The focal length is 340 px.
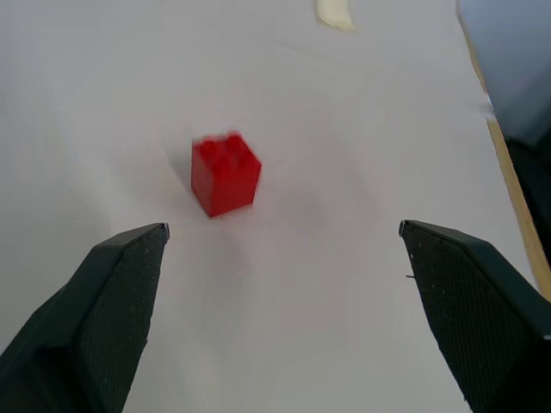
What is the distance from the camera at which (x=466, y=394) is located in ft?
0.233

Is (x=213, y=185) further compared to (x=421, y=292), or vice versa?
(x=213, y=185)

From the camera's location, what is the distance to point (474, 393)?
0.068m

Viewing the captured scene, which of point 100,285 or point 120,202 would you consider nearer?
point 100,285

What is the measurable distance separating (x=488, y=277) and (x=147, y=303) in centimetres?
7.6

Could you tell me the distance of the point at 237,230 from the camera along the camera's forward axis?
0.191 metres

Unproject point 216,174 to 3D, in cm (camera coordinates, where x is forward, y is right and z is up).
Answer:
(17.1, -2.7, 1.5)

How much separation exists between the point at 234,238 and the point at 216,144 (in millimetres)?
51

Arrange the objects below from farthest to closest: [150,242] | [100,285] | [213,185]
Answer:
[213,185], [150,242], [100,285]

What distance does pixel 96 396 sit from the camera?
0.060 m

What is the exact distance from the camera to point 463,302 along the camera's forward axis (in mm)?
72

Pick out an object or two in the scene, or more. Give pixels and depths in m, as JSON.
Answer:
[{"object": "red cube", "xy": [224, 173], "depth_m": 0.173}]

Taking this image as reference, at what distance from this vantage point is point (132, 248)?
0.077 m

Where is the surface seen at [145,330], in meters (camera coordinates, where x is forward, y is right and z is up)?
(0.083, -0.031, -0.031)

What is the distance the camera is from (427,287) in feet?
0.290

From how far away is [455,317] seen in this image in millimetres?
74

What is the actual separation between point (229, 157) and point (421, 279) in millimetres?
116

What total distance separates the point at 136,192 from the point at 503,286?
17.8 centimetres
